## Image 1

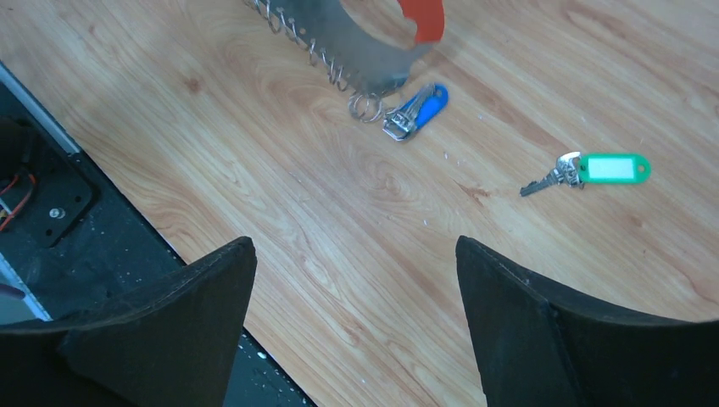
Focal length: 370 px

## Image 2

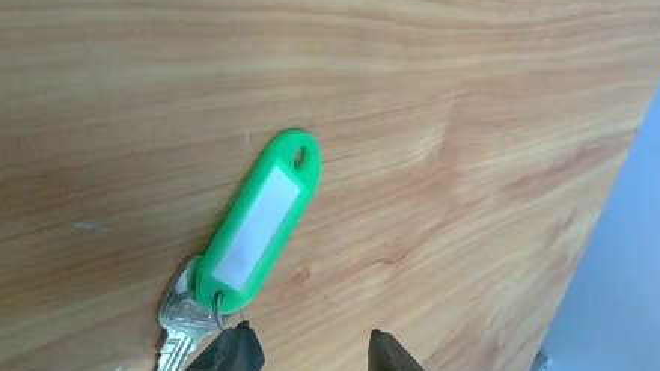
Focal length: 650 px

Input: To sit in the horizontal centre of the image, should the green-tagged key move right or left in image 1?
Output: left
